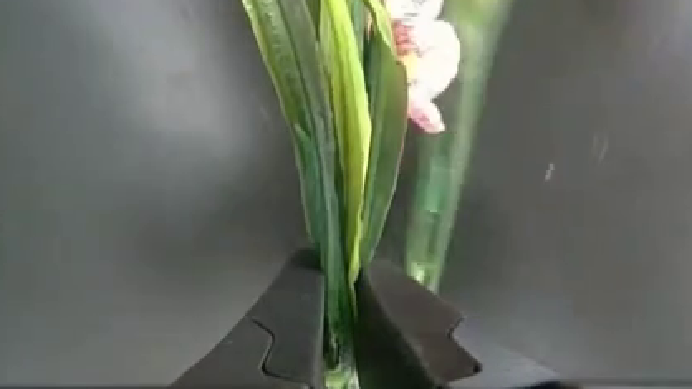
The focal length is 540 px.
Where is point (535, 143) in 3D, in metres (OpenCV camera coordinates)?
(0.055, -0.015, 0.164)

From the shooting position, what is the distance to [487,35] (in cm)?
15.9

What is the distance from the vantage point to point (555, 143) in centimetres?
16.4

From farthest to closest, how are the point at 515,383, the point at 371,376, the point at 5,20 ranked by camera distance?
the point at 5,20 > the point at 371,376 > the point at 515,383

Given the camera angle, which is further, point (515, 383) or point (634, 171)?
point (634, 171)

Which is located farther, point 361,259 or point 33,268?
point 33,268

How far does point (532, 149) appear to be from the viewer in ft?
0.537

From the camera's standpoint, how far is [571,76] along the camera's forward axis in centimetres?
16.2

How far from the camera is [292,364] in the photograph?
62 millimetres

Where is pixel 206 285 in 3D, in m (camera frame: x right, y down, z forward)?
(-0.043, 0.027, 0.159)

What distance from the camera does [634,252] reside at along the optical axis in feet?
0.550

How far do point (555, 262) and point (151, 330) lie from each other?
0.123 metres

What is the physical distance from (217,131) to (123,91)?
0.031m

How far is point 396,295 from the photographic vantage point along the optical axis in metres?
0.083

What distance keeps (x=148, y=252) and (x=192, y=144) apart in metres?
0.035

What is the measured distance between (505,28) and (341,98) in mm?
80

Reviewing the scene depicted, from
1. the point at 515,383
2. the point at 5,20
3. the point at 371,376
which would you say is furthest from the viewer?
the point at 5,20

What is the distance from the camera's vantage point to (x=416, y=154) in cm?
16.2

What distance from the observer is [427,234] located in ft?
0.531

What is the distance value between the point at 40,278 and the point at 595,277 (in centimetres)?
16.7

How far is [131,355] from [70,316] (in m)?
0.022

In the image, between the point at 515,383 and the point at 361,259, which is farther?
the point at 361,259

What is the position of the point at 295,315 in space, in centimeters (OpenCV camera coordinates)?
(-0.7, 1.7, 7.4)
